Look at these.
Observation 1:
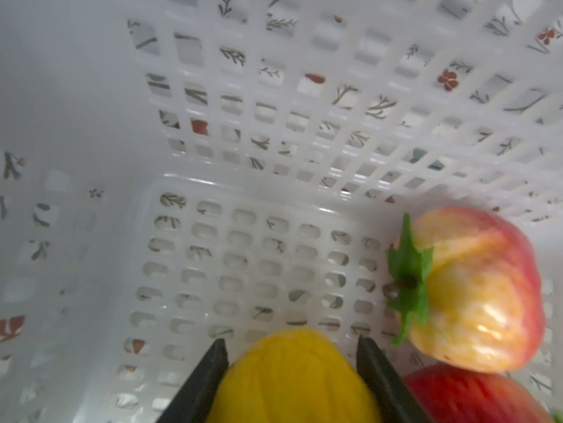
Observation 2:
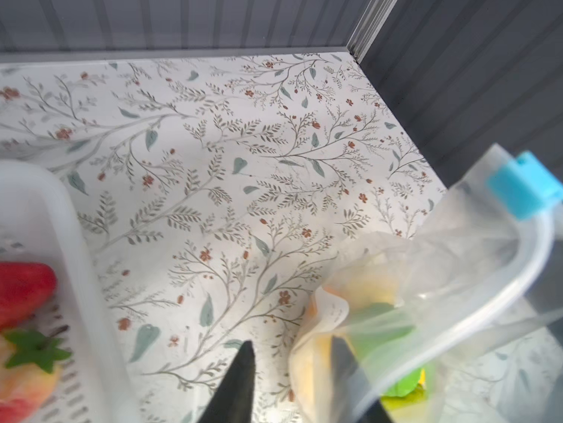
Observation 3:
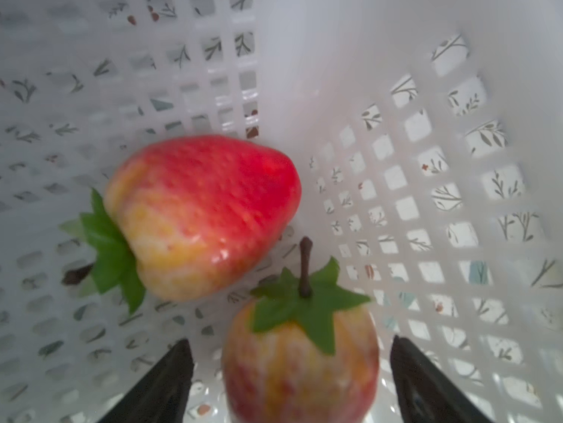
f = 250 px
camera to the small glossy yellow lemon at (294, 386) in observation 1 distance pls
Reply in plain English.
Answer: 68 mm or so.
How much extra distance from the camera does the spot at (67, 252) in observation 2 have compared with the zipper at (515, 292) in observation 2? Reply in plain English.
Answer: Depth difference is 116 mm.
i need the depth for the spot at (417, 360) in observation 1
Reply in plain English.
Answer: 121 mm.
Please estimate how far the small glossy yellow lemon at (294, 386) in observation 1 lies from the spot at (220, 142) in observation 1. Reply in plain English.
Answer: ~78 mm
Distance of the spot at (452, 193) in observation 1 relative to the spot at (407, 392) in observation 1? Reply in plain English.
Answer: Straight line: 71 mm.
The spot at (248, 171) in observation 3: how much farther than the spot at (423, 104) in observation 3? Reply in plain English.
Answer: The gap is 28 mm.
